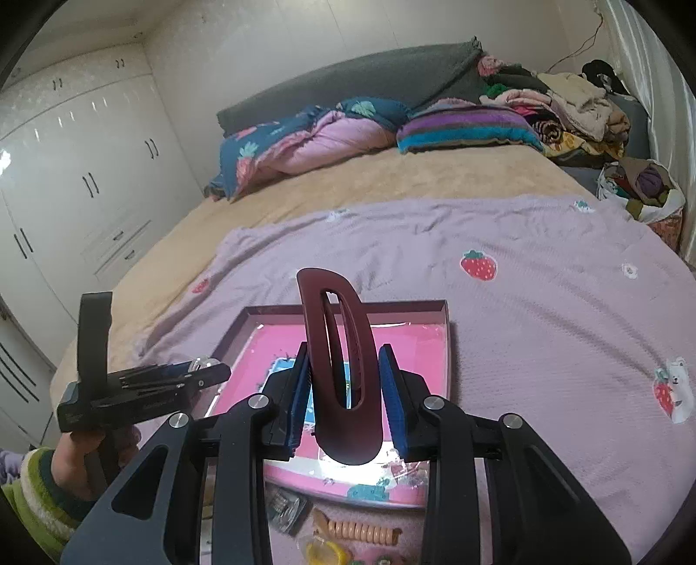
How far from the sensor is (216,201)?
1441 mm

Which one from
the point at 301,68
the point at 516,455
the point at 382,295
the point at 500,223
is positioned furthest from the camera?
the point at 301,68

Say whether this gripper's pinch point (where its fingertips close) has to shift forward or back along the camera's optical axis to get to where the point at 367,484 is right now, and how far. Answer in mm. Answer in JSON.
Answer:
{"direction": "forward", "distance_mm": 66}

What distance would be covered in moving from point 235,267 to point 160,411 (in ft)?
1.551

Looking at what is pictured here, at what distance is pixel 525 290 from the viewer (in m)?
0.300

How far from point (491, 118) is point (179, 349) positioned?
4.116 feet

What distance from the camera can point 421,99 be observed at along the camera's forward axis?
1.455 metres

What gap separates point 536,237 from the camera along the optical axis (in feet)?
1.222

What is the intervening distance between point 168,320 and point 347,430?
512mm

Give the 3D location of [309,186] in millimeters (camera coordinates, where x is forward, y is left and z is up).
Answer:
(991, 142, 390)

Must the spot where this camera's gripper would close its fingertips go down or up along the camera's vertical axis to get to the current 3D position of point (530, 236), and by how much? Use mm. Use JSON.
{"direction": "up", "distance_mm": 122}

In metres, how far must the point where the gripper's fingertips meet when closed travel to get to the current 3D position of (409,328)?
0.214

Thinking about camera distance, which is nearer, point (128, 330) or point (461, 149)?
point (128, 330)

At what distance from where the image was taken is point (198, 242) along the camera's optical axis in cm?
91.5

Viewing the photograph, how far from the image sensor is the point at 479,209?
493mm

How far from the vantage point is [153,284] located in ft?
2.482

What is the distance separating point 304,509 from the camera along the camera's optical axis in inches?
7.06

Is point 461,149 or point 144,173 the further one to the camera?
point 144,173

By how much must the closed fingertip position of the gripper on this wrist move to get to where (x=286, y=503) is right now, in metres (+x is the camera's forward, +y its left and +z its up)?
(0.049, 0.055, -0.161)

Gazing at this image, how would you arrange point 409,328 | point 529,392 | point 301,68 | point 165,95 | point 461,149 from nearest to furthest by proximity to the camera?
point 529,392 < point 409,328 < point 461,149 < point 301,68 < point 165,95

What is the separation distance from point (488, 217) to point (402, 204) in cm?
20.6

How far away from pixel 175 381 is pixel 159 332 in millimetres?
366

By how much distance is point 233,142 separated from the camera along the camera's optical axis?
3.900ft

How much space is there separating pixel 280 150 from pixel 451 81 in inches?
51.11

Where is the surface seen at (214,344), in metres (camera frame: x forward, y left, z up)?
(0.400, 0.219, -0.098)

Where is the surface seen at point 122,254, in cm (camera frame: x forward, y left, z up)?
(168.1, 191.7, 26.8)

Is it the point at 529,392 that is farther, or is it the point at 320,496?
the point at 529,392
